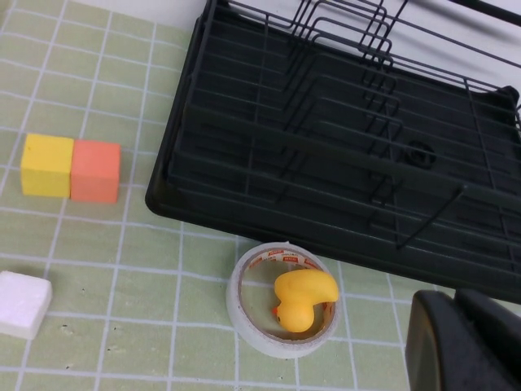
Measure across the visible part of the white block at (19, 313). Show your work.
Real span: about 4.2 cm
Edge pixels: (15, 336), (28, 275)
Span in pixels = sqrt((28 - 15)^2 + (336 - 275)^2) = 62 px
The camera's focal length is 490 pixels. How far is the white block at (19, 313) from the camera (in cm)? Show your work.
Distance from the camera = focal length * real span / span in pixels = 490 * 4.2 / 62 = 33.2 cm
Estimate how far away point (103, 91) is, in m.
0.518
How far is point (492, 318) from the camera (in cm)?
9.5
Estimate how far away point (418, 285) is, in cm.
47.8
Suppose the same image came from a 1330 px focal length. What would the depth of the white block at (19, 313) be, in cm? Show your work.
Distance from the camera = focal length * real span / span in pixels = 1330 * 4.2 / 62 = 90.1 cm
